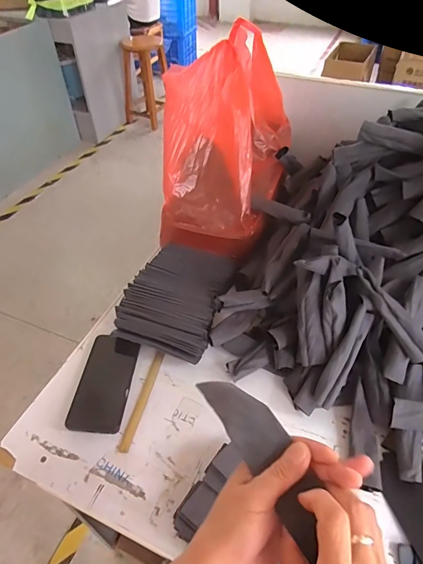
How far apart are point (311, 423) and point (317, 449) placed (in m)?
0.260

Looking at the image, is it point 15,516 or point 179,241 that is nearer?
point 179,241

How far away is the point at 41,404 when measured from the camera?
58.1cm

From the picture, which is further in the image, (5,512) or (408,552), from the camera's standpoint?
(5,512)

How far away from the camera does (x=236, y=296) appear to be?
63.4 centimetres

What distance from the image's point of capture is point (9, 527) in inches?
44.97

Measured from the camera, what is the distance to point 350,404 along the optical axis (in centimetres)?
56.0

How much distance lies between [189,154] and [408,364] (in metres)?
0.501

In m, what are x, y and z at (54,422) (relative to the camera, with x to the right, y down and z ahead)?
(-0.229, 0.205, 0.558)

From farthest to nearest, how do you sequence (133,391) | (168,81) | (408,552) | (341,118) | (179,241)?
1. (341,118)
2. (179,241)
3. (168,81)
4. (133,391)
5. (408,552)

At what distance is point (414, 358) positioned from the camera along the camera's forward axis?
20.57 inches

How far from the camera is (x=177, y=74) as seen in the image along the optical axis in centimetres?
64.5

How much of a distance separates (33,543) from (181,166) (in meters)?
1.151

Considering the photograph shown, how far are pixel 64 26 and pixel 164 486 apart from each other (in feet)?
8.937

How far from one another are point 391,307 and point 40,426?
527 mm

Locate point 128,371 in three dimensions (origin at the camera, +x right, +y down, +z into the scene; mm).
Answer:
(-133, 143, 614)

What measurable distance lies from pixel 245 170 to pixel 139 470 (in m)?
0.497

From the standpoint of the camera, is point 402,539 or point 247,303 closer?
point 402,539

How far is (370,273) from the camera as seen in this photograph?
1.799ft

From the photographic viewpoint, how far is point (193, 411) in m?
0.572

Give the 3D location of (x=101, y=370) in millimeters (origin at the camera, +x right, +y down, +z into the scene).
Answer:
(-175, 140, 609)

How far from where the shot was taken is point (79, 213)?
2.478 metres

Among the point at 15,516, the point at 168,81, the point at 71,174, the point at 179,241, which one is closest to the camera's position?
the point at 168,81
